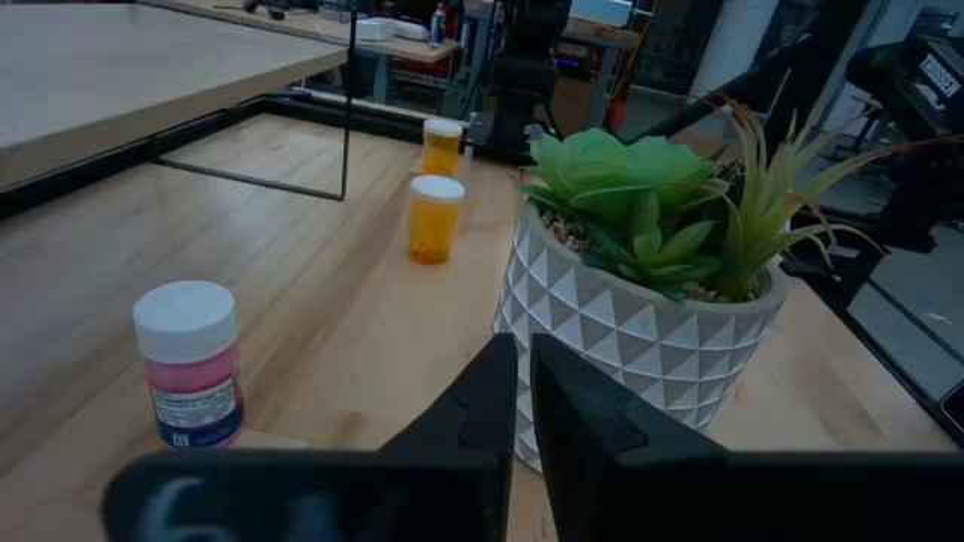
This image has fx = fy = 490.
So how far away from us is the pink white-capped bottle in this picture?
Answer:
approx. 20.3 cm
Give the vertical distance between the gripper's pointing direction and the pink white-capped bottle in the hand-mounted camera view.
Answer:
down by 5.0 cm
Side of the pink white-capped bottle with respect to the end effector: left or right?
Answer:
left
